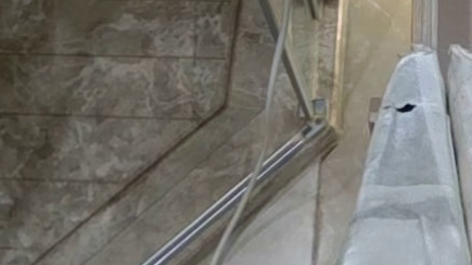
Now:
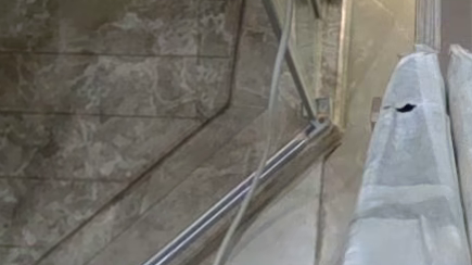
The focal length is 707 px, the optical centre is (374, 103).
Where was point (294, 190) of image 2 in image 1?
[291, 191]
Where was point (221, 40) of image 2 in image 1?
[218, 41]
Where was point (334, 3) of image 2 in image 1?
[331, 4]
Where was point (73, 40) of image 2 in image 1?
[69, 41]
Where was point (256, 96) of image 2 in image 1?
[253, 97]
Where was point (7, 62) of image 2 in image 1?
[2, 63]
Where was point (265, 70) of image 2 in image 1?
[261, 71]
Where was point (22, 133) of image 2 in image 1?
[17, 134]
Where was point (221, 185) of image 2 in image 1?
[218, 186]
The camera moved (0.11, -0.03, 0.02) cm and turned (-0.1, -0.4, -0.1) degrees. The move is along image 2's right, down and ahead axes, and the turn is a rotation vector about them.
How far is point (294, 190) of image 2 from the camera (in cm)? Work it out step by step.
Same point in image 1: (291, 191)
Lens distortion: small
Corrected for the turn = (291, 191) rotated by (0.1, 0.4, 0.1) degrees = (296, 190)
Shift in x = 296 - 294 = 2 px, too small to triangulate
Depth ≈ 76.6 cm
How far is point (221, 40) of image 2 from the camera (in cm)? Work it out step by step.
Same point in image 1: (218, 41)
Lens distortion: small
Corrected for the turn = (218, 41) rotated by (0.1, 0.4, 0.1) degrees = (223, 40)
Shift in x = 223 - 221 = 2 px, too small to triangulate
Depth ≈ 82.5 cm
